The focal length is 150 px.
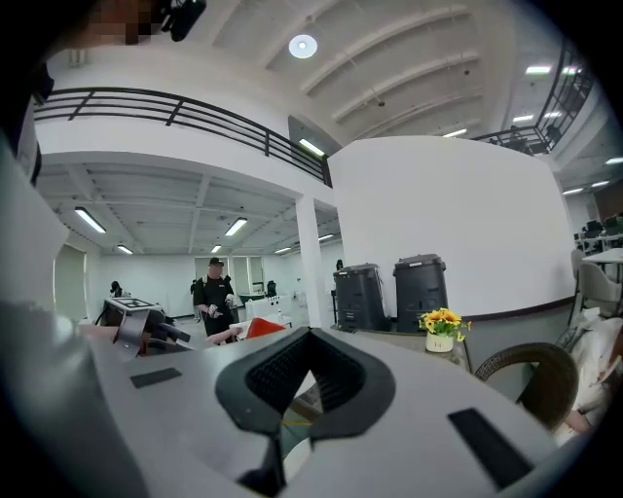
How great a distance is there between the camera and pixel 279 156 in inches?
87.69

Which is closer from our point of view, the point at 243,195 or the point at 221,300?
the point at 221,300

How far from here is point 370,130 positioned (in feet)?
13.907

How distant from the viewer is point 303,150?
8.628ft

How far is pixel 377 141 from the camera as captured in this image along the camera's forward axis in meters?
2.191

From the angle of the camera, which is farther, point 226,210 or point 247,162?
point 226,210

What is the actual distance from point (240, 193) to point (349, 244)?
211.1 centimetres

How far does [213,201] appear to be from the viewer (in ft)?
7.331

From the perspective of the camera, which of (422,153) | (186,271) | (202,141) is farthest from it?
(186,271)

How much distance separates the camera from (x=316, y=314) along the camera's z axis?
79.51 inches

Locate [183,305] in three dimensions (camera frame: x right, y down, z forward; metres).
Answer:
(-4.498, 1.806, 4.013)

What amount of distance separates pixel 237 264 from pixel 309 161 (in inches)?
172.76

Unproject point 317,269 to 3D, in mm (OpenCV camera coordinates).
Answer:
(84, 228, 2123)

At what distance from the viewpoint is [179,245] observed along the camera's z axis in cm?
376.9

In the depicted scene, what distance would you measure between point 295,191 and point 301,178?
1.093 ft

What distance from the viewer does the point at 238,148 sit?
4.986 feet

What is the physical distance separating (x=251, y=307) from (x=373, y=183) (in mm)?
4185

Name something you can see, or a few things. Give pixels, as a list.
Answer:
- watermelon (265, 329)
